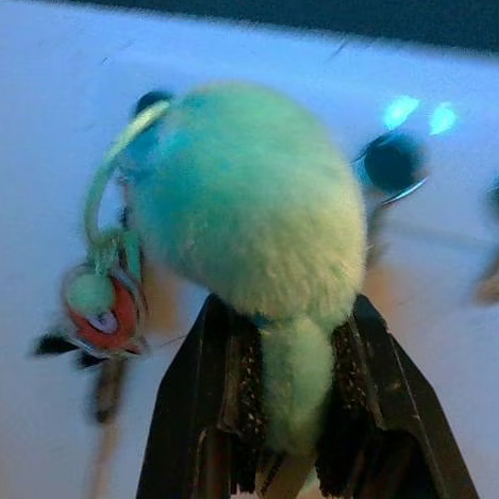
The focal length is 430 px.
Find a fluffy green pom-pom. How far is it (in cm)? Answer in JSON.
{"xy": [90, 296], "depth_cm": 12.1}
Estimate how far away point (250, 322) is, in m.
0.076
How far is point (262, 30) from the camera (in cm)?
13.3
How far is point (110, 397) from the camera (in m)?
0.153
